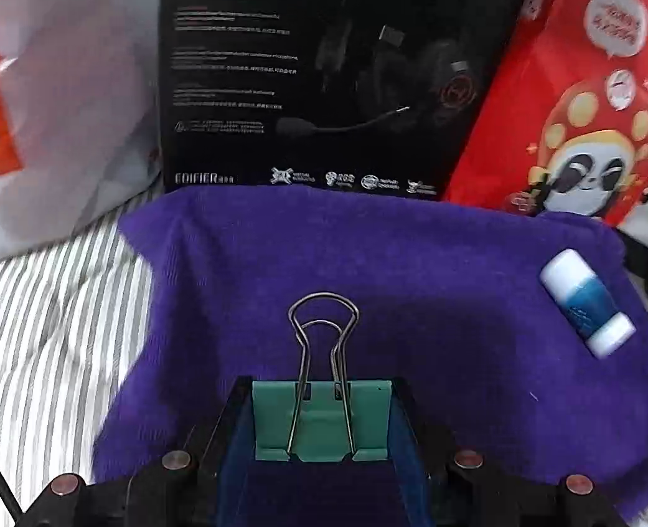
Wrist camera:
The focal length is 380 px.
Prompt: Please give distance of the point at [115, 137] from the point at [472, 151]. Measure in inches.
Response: distance from the point at [115, 137] to the point at [472, 151] is roughly 9.3 in

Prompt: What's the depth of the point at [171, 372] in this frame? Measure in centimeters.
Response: In this image, the depth of the point at [171, 372] is roughly 13.3 cm.

